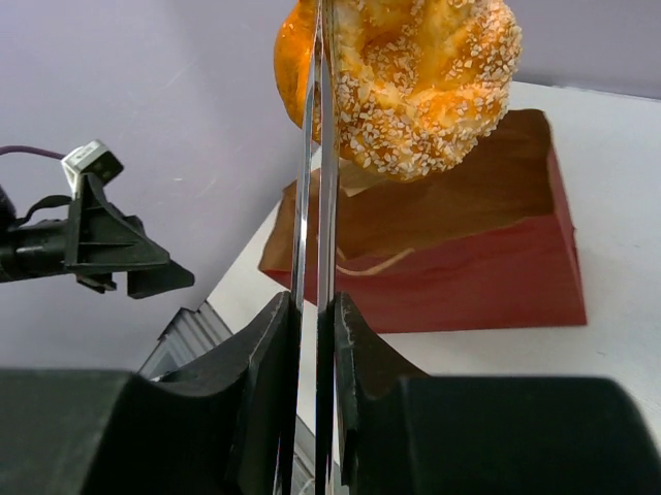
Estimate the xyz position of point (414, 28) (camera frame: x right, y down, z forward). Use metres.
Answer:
(0.031, -0.083, 0.148)

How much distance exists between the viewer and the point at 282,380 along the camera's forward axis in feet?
0.34

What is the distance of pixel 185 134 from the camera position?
0.80 meters

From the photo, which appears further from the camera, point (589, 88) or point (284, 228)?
point (589, 88)

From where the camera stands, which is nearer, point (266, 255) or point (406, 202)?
point (266, 255)

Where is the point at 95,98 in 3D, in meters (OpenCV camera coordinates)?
(-0.399, -0.264, 0.679)

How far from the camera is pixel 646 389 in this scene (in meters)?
0.45

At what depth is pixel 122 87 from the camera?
698 mm

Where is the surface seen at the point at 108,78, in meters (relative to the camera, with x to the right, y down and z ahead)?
(-0.377, -0.298, 0.681)

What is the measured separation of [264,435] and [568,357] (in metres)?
0.53

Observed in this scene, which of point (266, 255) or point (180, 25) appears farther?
point (180, 25)

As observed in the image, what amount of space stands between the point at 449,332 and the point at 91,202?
1.598 feet

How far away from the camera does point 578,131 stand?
617mm

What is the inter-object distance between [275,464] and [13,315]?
86.5cm

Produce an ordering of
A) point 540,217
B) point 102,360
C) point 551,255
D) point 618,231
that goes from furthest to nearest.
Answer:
point 102,360
point 618,231
point 551,255
point 540,217

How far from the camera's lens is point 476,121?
5.74 inches

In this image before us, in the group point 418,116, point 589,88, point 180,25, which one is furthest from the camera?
point 180,25

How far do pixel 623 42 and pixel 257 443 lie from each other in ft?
2.29

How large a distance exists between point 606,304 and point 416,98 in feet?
1.60

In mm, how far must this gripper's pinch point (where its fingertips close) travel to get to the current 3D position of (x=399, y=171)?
57

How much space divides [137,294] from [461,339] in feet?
1.42

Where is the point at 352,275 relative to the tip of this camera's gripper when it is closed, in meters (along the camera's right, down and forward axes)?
(0.030, 0.007, 0.286)

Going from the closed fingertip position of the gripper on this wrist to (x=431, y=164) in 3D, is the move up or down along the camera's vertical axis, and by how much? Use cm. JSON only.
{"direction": "up", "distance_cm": 4.9}

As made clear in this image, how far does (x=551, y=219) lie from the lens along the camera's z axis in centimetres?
32.3

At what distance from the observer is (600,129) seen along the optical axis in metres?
0.60

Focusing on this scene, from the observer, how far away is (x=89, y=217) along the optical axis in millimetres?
387

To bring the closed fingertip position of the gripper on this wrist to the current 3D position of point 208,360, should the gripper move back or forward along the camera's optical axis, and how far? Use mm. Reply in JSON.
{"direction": "back", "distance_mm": 65}
